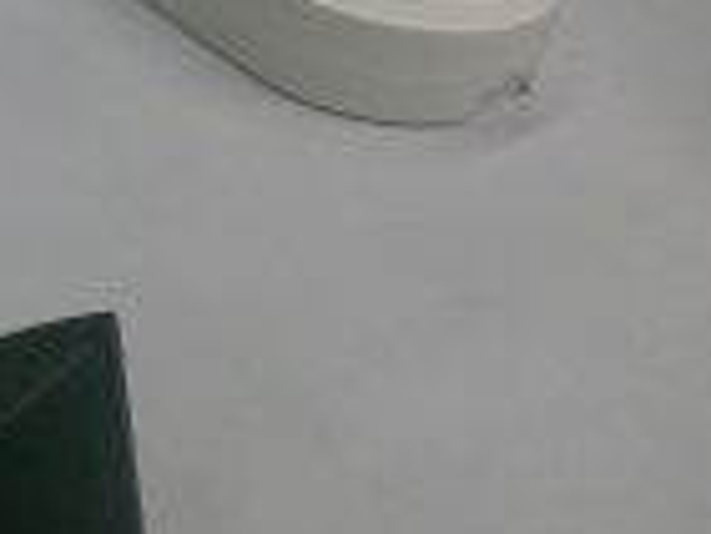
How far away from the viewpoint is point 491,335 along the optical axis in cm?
24.3

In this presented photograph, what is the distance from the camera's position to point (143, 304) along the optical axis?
236 millimetres

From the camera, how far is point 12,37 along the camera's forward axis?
0.300m

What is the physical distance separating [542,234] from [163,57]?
11.1cm

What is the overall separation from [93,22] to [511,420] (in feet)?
0.538

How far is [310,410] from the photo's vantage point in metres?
0.220

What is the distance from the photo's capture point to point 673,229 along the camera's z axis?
28.3 cm

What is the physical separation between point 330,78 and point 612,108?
91mm

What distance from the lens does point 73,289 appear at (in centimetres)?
23.6

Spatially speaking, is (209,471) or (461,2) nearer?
(209,471)

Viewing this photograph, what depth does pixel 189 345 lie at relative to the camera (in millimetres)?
228

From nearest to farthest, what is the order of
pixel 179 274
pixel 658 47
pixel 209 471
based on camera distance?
pixel 209 471
pixel 179 274
pixel 658 47

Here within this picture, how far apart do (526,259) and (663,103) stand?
0.325 ft

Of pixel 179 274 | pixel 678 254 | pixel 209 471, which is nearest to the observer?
pixel 209 471

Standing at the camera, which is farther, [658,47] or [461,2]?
[658,47]

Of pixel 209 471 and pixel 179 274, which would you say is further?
pixel 179 274

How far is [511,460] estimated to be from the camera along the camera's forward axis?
0.710 ft

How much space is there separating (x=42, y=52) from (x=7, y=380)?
0.231 meters

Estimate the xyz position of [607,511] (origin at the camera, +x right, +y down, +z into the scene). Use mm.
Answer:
(49, 48, 210)

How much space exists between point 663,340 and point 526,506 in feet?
0.207

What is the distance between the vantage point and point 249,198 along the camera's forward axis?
265 mm

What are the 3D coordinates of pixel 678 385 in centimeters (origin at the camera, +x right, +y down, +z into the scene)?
(7.3, 2.7, 23.9)

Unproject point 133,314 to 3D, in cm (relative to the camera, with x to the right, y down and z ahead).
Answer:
(-4.3, 1.0, 23.3)
